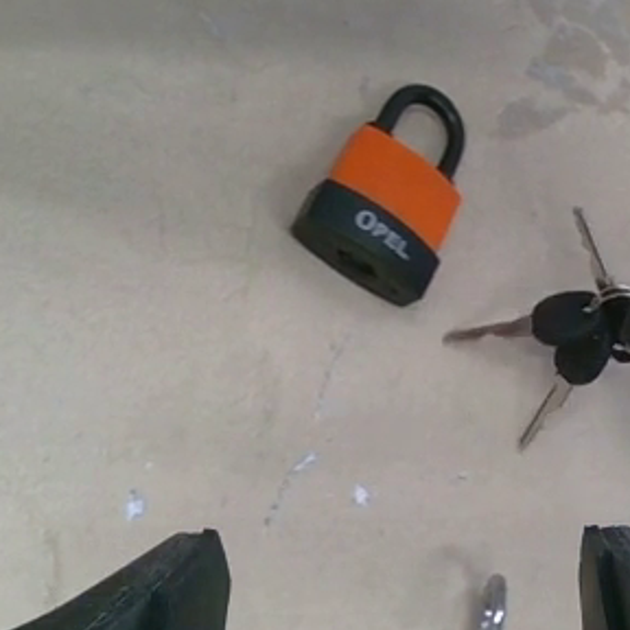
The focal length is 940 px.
Q: open gripper how much for the padlock seen at x=375, y=217?
a. 0.8 inches b. 7.1 inches c. 3.4 inches d. 1.6 inches
A: d
